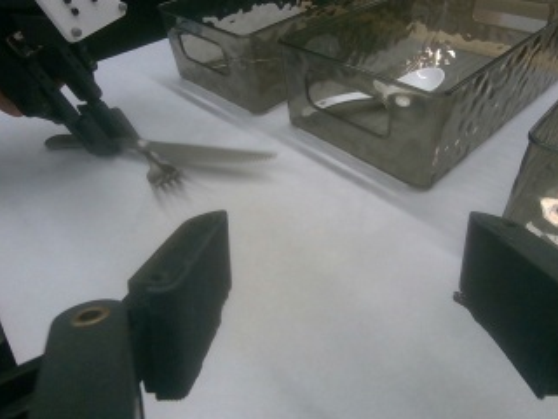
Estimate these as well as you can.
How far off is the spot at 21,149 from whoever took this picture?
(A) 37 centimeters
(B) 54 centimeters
(A)
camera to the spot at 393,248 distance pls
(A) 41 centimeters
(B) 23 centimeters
(B)
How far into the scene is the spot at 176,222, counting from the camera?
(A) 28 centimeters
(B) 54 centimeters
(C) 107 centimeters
(A)
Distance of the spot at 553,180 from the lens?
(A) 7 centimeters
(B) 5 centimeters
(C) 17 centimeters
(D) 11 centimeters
(C)
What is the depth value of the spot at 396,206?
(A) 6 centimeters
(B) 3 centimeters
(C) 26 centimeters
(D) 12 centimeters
(C)
